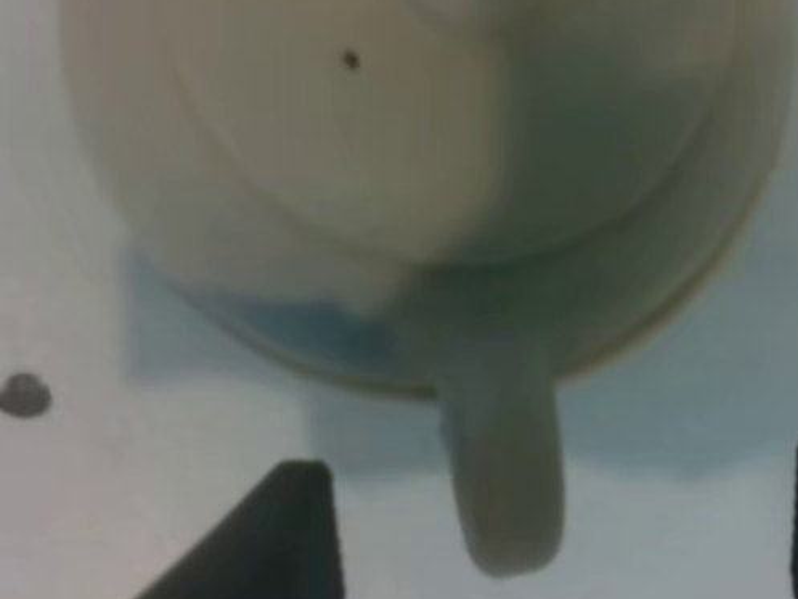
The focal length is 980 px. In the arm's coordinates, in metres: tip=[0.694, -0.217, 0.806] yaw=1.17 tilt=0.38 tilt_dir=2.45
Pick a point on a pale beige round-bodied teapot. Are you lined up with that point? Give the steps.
Pale beige round-bodied teapot: at (434, 119)
Spot straight below the gripper: (492, 416)
Error right in the picture ≈ -0.010 m
Error up in the picture ≈ 0.050 m
Picture right, in the arm's axes = (cos(yaw), sin(yaw)) = (cos(1.17), sin(1.17)) = (0.390, 0.921)
Picture up, in the arm's axes = (-sin(yaw), cos(yaw)) = (-0.921, 0.390)
Move = error right * picture right + error up * picture up = -0.010 * (0.390, 0.921) + 0.050 * (-0.921, 0.390) = (-0.050, 0.010) m
Target = tip + move = (0.694, -0.217) + (-0.050, 0.010) = (0.644, -0.207) m
Distance to move = sqrt((-0.050)^2 + 0.010^2) = 0.051 m
Lined up (within 0.02 m)? 0.051 >= 0.02, so no
